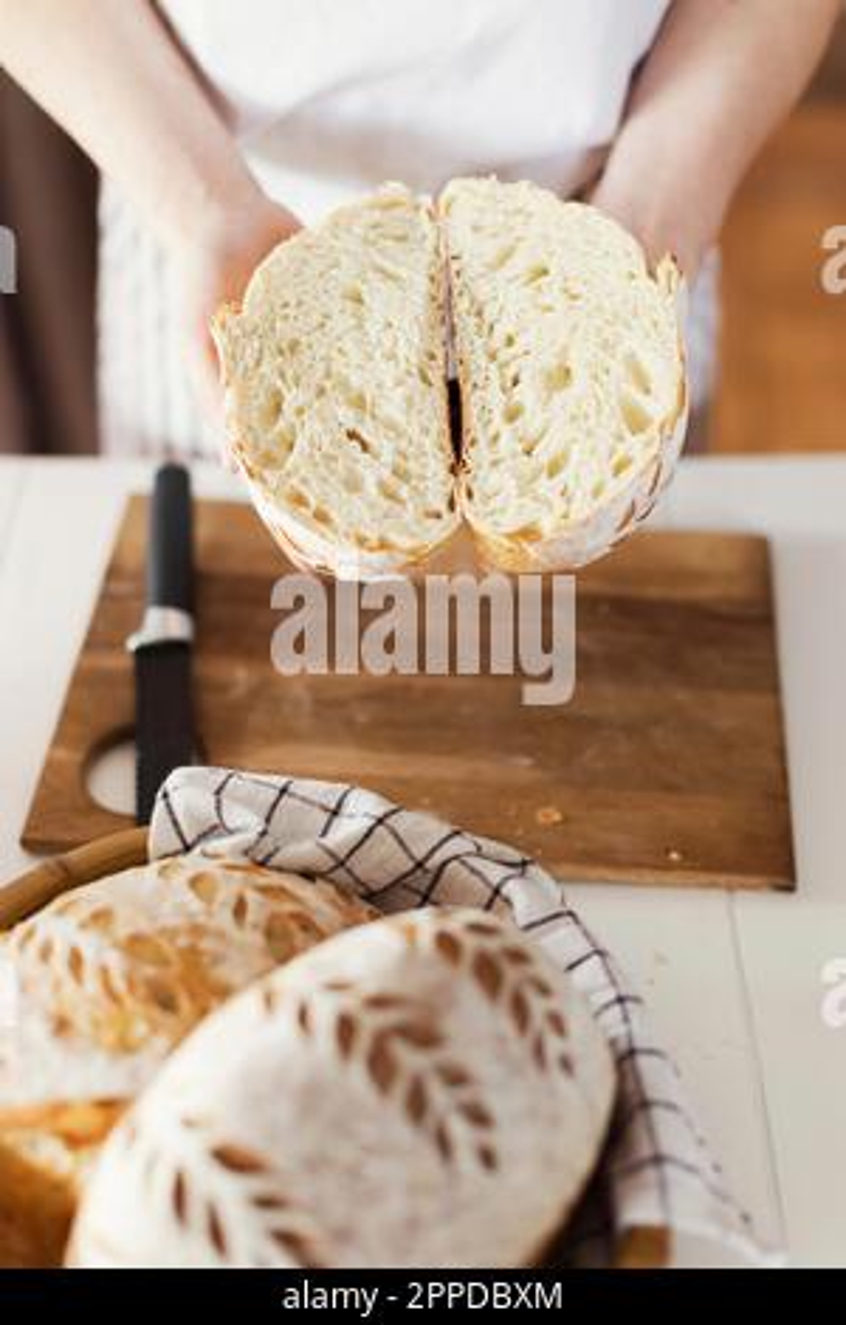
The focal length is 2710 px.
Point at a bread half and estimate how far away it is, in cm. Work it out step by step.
Location: (559, 373)
Edges: (537, 187), (582, 565)
Span in the image = √((582 − 537)² + (565 − 187)²) = 381 px
Actual span ≈ 18.9 cm
Depth = focal length × actual span / span in the image = 2710 × 18.9 / 381 = 134.4 cm
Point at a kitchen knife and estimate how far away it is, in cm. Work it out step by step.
Location: (164, 641)
Edges: (148, 821), (176, 466)
Span in the image = √((176 − 148)² + (821 − 466)²) = 356 px
Actual span ≈ 18.3 cm
Depth = focal length × actual span / span in the image = 2710 × 18.3 / 356 = 139.3 cm
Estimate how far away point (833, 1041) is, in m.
1.229
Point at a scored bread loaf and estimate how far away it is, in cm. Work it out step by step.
Location: (368, 1112)
Edges: (80, 1213), (599, 1033)
Span in the image = √((599 − 80)² + (1213 − 1033)²) = 549 px
Actual span ≈ 19.6 cm
Depth = focal length × actual span / span in the image = 2710 × 19.6 / 549 = 96.8 cm
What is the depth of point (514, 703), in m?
1.391
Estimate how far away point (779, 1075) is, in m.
1.215
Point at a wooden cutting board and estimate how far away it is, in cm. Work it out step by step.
Location: (475, 740)
Edges: (74, 683), (779, 740)
Span in the image = √((779 − 74)² + (740 − 683)²) = 707 px
Actual span ≈ 35.9 cm
Depth = focal length × actual span / span in the image = 2710 × 35.9 / 707 = 137.6 cm
